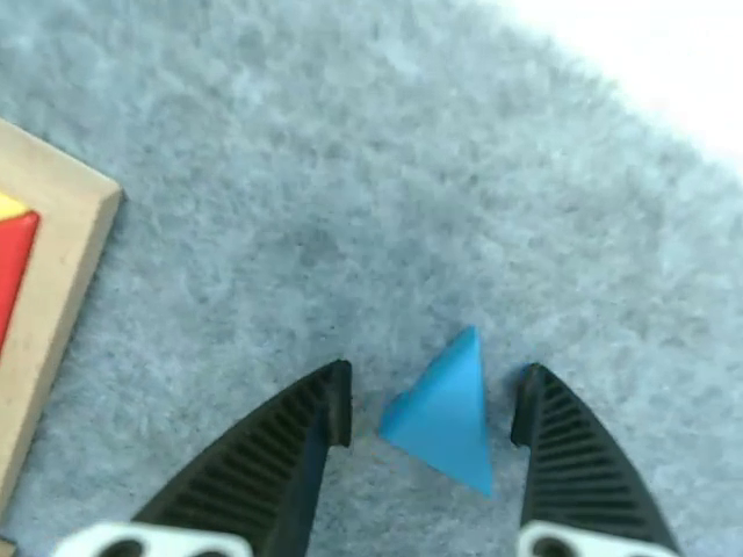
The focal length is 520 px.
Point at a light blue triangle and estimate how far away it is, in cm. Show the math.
Position in the image: (434, 420)
Edges: (382, 421), (485, 410)
Span in the image = √((485 − 382)² + (421 − 410)²) = 104 px
Real span ≈ 2.4 cm
Distance from the camera = focal length × real span ÷ span in the image = 520 × 2.4 ÷ 104 = 12.0 cm
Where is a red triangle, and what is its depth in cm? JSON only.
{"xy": [16, 231], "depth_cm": 10.0}
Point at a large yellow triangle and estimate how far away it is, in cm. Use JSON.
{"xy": [12, 208], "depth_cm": 9.8}
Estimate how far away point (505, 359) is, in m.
0.12
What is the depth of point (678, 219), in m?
0.10
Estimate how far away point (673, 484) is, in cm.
12.9
